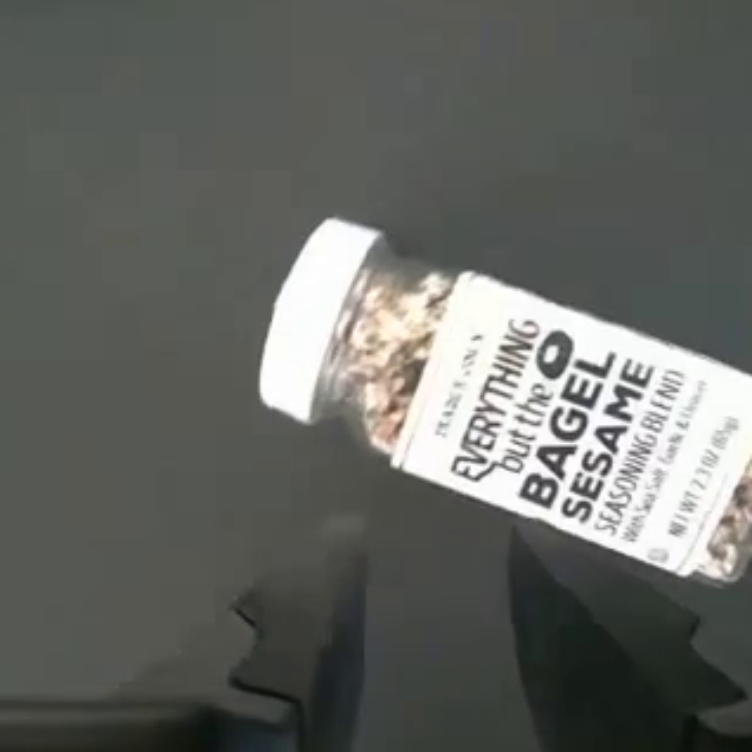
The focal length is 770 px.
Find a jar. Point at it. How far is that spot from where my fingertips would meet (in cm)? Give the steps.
Where the fingertips would meet: at (443, 541), depth ≈ 10.9 cm
Jar: at (537, 407), depth ≈ 14.8 cm
Forward = object depth − fingertip depth = 14.8 − 10.9 = 3.9 cm
Right of the fingertips ≈ 2.2 cm
Down from the fingertips ≈ -1.9 cm
Straight-line distance = √(forward² + right² + down²) = √(3.9² + 2.2² + (-1.9)²) = 4.9 cm
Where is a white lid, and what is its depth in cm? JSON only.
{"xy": [315, 287], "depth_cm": 15.5}
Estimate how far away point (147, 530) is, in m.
0.222
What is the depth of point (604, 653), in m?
0.074
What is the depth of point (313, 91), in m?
0.191
